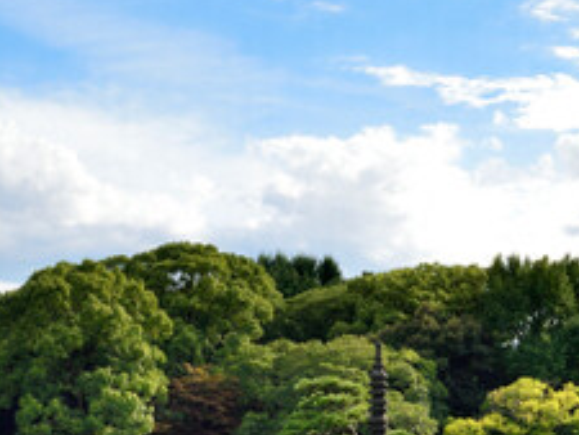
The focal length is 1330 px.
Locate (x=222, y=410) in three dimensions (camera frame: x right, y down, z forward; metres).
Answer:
(-2.91, 8.39, 57.15)

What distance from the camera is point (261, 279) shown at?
226ft

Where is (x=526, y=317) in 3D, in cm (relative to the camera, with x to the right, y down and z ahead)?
(1092, 464, 6097)

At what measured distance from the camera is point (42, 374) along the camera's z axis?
55901mm

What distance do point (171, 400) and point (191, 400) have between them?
1.61 meters

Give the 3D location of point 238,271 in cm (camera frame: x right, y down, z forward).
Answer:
(-262, 278, 6758)

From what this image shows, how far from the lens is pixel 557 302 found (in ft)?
197

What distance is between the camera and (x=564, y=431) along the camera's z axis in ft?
142

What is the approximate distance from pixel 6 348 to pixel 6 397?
213 cm

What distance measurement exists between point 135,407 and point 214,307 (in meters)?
11.0

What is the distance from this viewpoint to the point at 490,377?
193ft

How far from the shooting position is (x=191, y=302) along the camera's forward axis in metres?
64.5

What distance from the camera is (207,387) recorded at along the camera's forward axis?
57.9 m

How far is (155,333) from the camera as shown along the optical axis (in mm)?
60218

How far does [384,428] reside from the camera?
125ft
